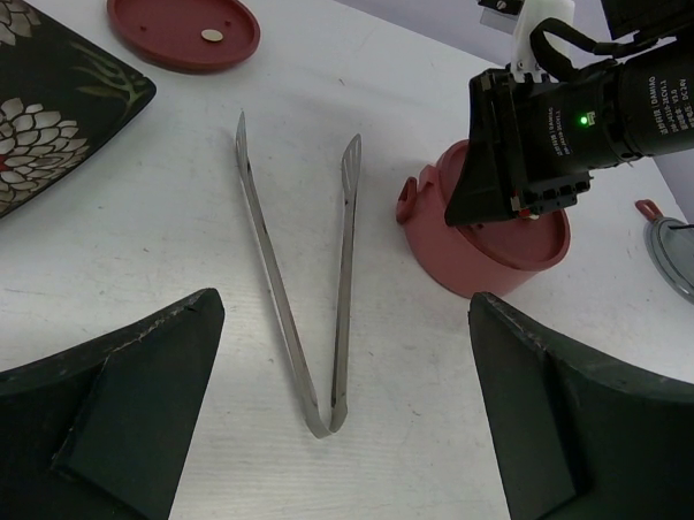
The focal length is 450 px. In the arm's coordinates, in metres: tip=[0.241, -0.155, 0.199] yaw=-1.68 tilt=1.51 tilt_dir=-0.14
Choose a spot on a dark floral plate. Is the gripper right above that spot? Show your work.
Dark floral plate: pixel (70, 96)
Where the gripper would land: (225, 431)
Offset right in the image ≈ -0.169 m
Offset up in the image ≈ 0.235 m
Image right, in the arm's axes = (cos(yaw), sin(yaw)) = (cos(-1.68), sin(-1.68)) = (-0.109, -0.994)
Image up, in the arm's axes = (-sin(yaw), cos(yaw)) = (0.994, -0.109)
Move = offset right * image right + offset up * image up = -0.169 * (-0.109, -0.994) + 0.235 * (0.994, -0.109) = (0.252, 0.142) m
Target = tip + move = (0.241, -0.155) + (0.252, 0.142) = (0.493, -0.013) m
Length of the move = sqrt(0.252^2 + 0.142^2) = 0.289 m
Lined up (within 0.02 m)? 0.289 >= 0.02, so no
